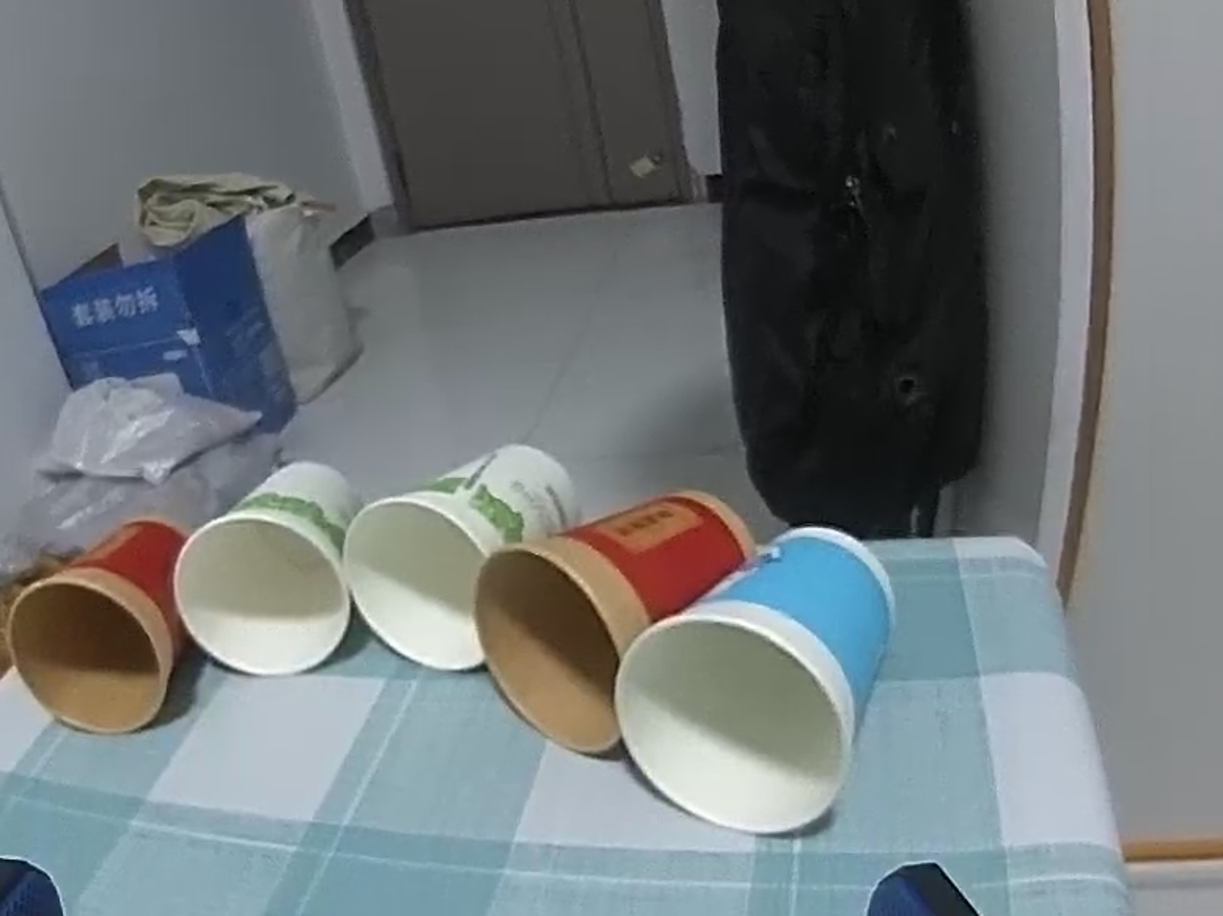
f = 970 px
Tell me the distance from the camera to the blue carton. Approx. 56.0 inches
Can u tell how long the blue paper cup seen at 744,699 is Approx. 3.6 inches
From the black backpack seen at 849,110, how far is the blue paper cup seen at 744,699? Approx. 13.9 inches
